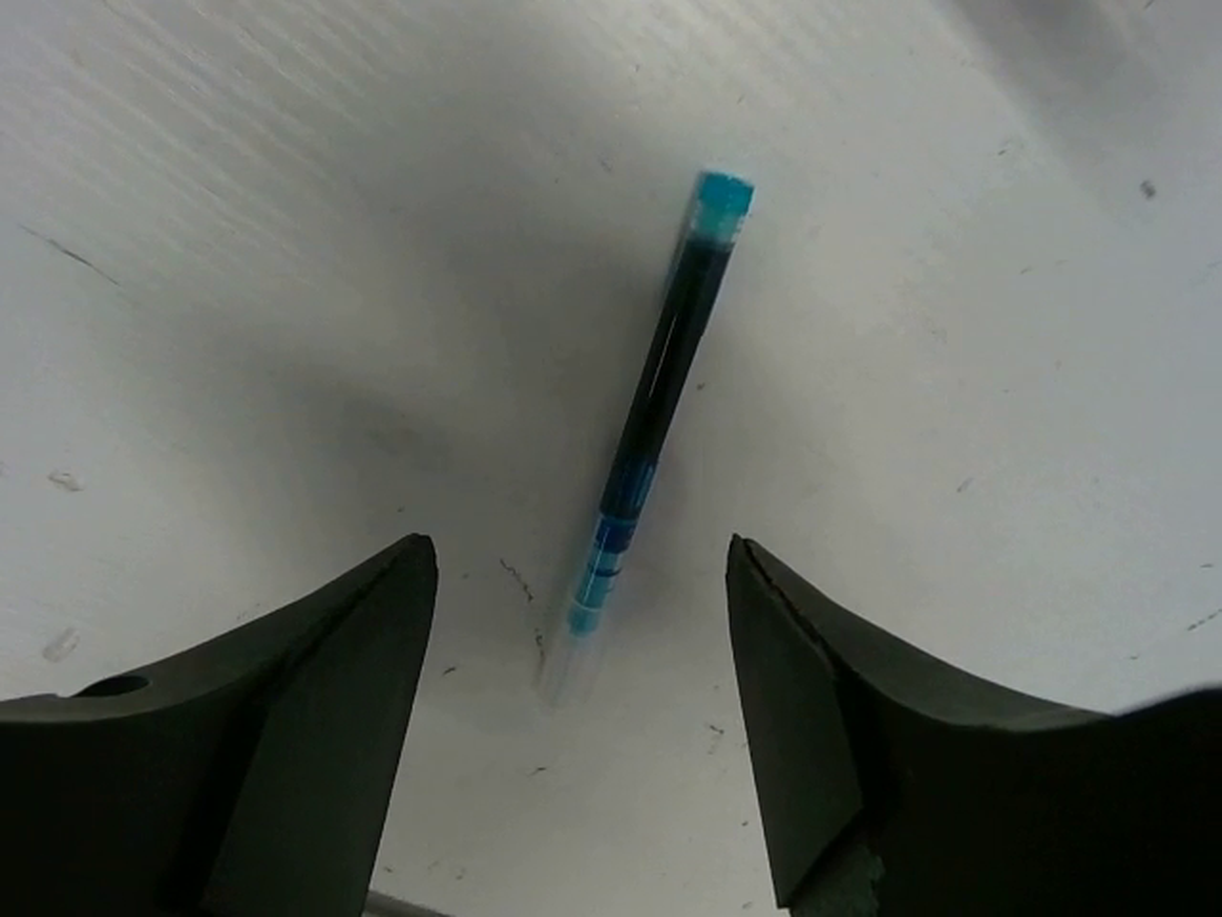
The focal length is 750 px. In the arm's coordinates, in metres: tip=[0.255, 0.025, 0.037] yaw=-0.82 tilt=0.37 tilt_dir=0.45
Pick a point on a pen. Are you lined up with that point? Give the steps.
Pen: at (722, 195)
Going straight down, the gripper lands at: (571, 478)
Gap right in the picture: about 0.030 m
Gap up in the picture: about 0.063 m
Picture right, in the arm's axes = (cos(yaw), sin(yaw)) = (cos(-0.82), sin(-0.82)) = (0.682, -0.731)
Picture up, in the arm's axes = (-sin(yaw), cos(yaw)) = (0.731, 0.682)
Move = gap right * picture right + gap up * picture up = 0.030 * (0.682, -0.731) + 0.063 * (0.731, 0.682) = (0.067, 0.021) m
Goal = tip + move = (0.255, 0.025) + (0.067, 0.021) = (0.322, 0.046) m
Distance to move = sqrt(0.067^2 + 0.021^2) = 0.070 m
Lined up (within 0.02 m)? 0.070 >= 0.02, so no
